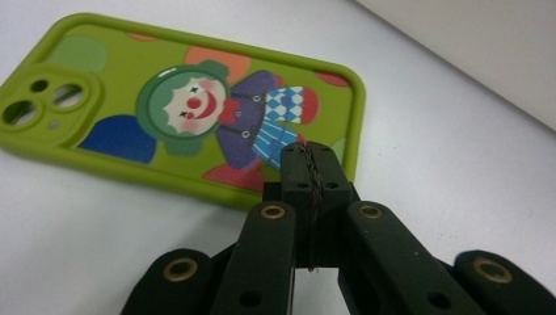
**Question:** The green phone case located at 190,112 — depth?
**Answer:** 12.3 centimetres.

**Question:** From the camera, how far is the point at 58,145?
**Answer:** 11.1 centimetres.

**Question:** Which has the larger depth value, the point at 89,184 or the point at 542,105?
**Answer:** The point at 542,105.

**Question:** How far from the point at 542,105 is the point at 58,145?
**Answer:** 21.7 centimetres.

